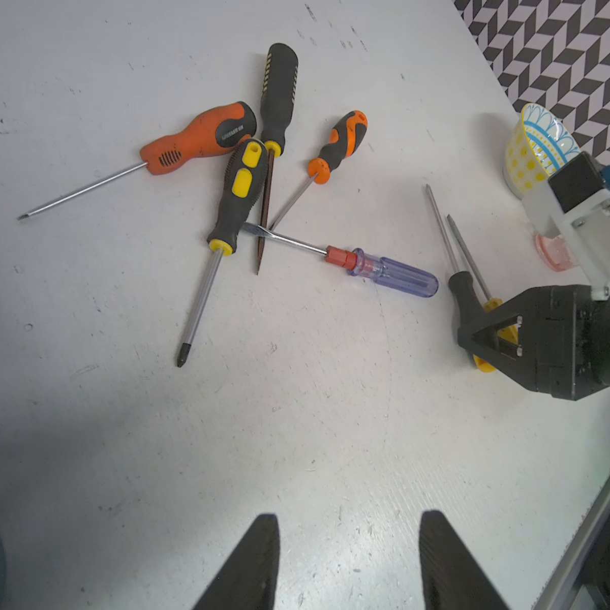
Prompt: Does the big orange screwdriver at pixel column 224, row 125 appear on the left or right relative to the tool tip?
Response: Left, judging by the image.

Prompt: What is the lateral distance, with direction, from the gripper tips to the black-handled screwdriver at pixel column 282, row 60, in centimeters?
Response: Probably 3.9 cm left.

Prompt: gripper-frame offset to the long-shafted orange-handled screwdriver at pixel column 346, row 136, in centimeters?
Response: Move the gripper 1.4 cm right, 9.1 cm up and 26.4 cm forward.

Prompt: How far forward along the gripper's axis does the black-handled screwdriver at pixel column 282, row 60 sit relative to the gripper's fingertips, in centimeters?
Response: About 27.9 cm, forward only.

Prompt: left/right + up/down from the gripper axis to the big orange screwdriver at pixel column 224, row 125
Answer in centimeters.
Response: Aligning the claw with the big orange screwdriver at pixel column 224, row 125 in gripper coordinates takes 7.3 cm left and 9.7 cm up.

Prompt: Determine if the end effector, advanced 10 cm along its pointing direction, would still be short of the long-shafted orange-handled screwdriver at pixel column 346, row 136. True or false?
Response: True

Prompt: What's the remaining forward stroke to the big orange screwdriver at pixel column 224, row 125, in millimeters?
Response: 207 mm from the fingertips.

